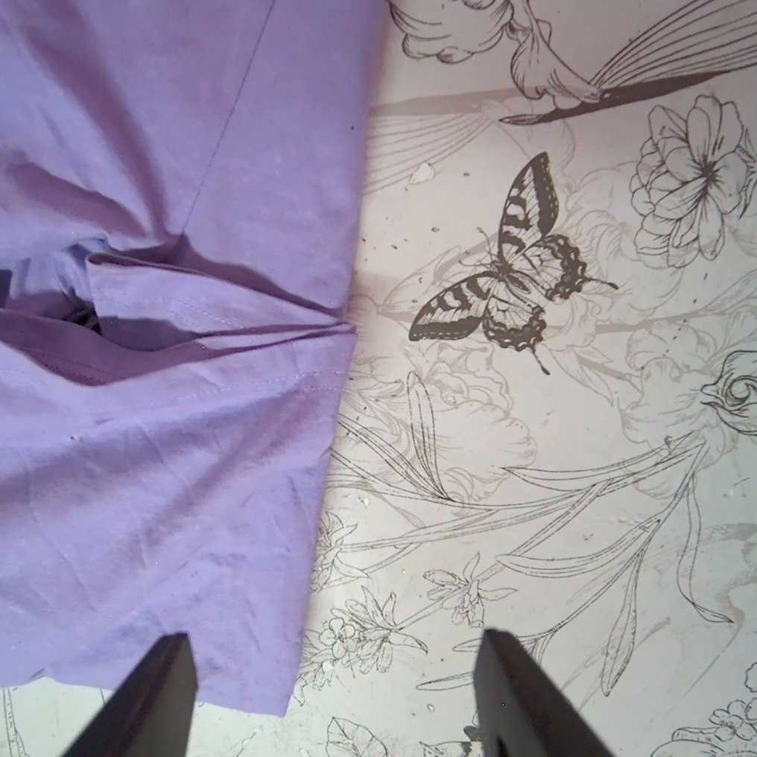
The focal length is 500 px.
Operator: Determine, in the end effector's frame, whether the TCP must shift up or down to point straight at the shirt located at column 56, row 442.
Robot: Down.
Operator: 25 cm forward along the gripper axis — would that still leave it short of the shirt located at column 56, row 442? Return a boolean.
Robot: False
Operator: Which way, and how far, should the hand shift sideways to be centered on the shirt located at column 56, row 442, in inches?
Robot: Left 4.9 in.
